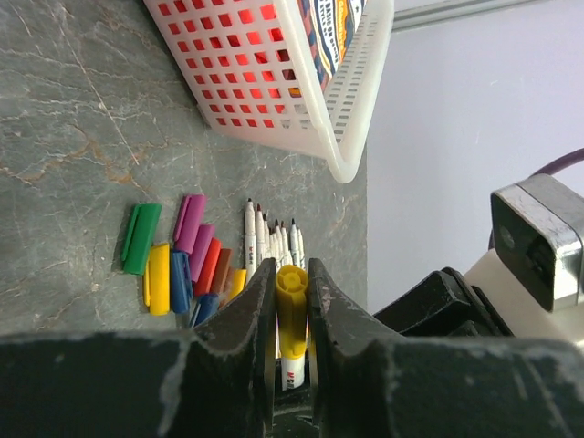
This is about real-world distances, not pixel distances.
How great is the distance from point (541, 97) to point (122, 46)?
0.751m

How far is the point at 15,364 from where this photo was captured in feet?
0.107

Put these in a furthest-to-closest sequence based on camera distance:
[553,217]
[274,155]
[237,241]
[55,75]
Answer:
[274,155] → [237,241] → [55,75] → [553,217]

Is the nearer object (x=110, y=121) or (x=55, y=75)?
(x=55, y=75)

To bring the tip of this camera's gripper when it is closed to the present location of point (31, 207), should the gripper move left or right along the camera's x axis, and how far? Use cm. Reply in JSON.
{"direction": "left", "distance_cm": 11.2}

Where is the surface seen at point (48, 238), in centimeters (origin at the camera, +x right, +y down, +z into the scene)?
(-11.2, 0.9, 15.8)

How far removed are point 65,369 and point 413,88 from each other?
32.99 inches

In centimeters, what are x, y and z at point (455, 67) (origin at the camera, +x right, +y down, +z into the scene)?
(32.9, -31.5, 73.5)

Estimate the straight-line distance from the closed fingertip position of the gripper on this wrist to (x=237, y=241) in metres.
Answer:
0.159

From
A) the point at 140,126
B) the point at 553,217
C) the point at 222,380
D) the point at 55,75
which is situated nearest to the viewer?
the point at 222,380

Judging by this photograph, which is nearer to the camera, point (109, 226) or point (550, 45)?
point (109, 226)

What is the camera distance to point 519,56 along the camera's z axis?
68.7 cm

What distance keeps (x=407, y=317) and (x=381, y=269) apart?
64.4cm

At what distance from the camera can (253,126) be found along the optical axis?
0.758ft

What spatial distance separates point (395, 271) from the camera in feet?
2.557

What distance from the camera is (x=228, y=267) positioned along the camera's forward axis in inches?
10.42

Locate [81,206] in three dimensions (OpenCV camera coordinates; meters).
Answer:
(-0.106, -0.006, 0.173)

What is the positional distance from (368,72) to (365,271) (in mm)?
502

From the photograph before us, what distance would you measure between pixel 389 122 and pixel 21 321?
0.758 metres

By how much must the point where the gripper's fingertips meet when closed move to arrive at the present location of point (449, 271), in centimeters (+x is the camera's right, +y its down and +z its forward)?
(7.8, 0.7, 2.7)

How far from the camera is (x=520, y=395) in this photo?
31 millimetres

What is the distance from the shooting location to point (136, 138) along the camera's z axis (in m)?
0.204

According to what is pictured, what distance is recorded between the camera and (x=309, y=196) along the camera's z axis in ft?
1.499

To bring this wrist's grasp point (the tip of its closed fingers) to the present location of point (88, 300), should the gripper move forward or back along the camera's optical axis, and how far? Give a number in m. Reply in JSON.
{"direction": "forward", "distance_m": 0.026}

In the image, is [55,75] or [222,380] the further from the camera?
[55,75]

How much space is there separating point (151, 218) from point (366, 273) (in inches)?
23.99

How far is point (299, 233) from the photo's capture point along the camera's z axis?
16.04 inches
